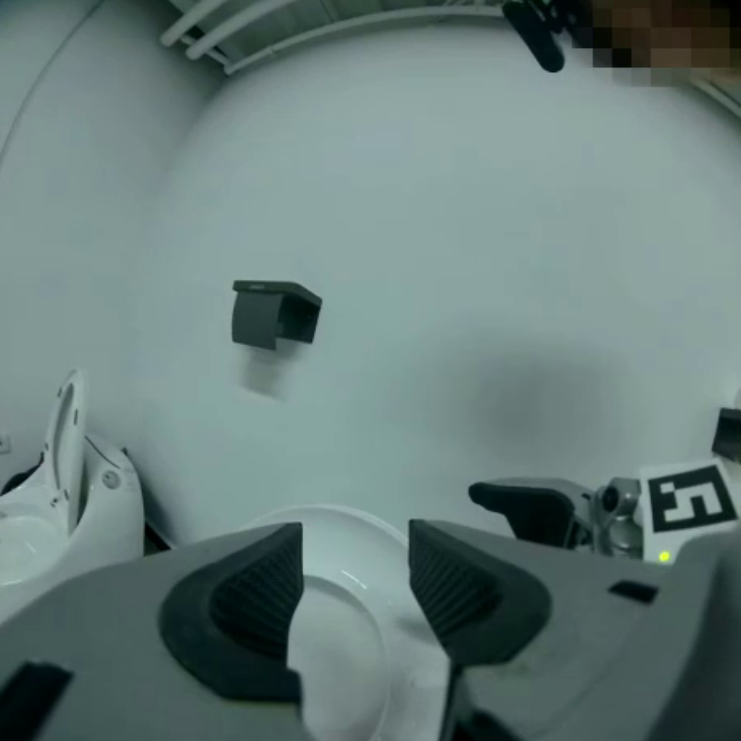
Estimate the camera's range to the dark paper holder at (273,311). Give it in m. around 0.450 m
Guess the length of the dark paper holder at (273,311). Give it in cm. around 19.0 cm
